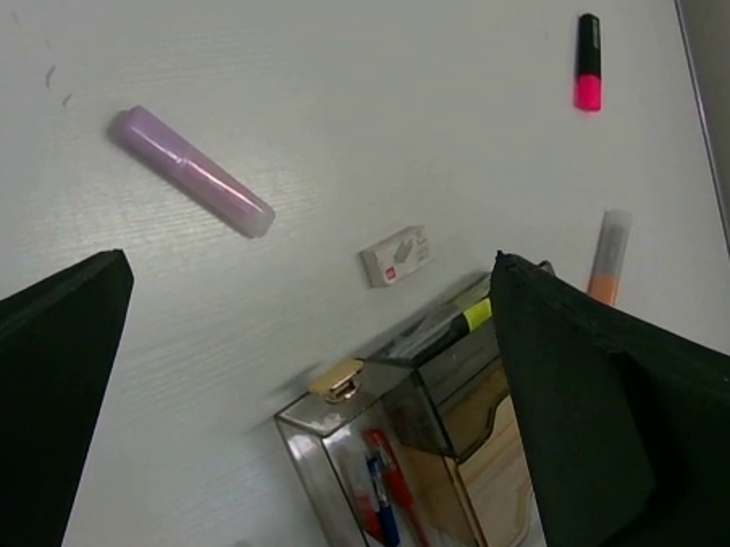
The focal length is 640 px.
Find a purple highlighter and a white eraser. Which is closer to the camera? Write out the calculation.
Purple highlighter: at (138, 129), depth ≈ 38.2 cm
White eraser: at (399, 255), depth ≈ 48.2 cm
Comparison: 38.2 < 48.2
Closer to the camera: purple highlighter
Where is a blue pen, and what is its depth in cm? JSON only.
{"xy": [388, 525], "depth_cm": 45.5}
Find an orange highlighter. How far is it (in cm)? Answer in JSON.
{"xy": [604, 283], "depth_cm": 62.5}
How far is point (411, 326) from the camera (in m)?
0.50
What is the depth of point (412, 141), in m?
0.52
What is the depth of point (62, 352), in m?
0.12
